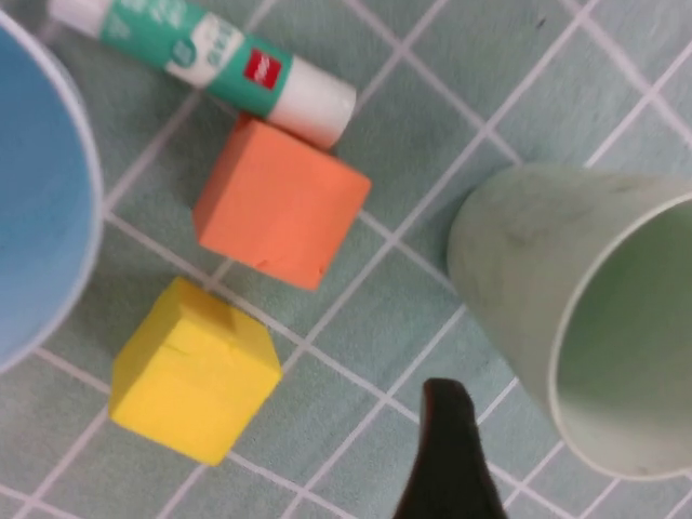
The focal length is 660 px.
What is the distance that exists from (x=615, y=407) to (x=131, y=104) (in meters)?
0.16

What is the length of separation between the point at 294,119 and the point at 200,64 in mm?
29

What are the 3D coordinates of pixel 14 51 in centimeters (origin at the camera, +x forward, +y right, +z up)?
(17.2, -8.7, 5.6)

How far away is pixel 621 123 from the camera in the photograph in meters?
0.24

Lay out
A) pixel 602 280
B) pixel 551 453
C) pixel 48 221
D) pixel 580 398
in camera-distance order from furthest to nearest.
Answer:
pixel 551 453 → pixel 602 280 → pixel 580 398 → pixel 48 221

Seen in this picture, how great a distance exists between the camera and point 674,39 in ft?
0.77

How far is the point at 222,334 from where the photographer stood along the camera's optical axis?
185 mm

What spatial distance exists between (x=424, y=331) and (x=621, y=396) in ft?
0.24

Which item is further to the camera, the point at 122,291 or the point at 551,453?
the point at 551,453

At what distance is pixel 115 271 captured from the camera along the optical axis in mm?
206

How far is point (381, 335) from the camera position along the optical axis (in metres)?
0.24

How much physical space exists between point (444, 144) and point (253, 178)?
0.260 feet

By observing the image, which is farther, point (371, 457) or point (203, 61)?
point (371, 457)

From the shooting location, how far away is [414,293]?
0.24 metres

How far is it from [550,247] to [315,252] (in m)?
0.06

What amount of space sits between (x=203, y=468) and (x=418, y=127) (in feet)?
0.46

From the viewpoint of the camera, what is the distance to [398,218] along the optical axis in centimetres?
22.6

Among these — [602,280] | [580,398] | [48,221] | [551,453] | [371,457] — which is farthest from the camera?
[551,453]

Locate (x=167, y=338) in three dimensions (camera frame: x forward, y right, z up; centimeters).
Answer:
(17.9, -4.9, -1.9)

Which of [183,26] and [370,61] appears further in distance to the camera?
[370,61]

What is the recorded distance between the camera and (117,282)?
0.678 feet

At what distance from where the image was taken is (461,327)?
9.69 inches

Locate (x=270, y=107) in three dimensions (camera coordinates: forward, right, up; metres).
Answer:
(0.185, -0.022, 0.045)
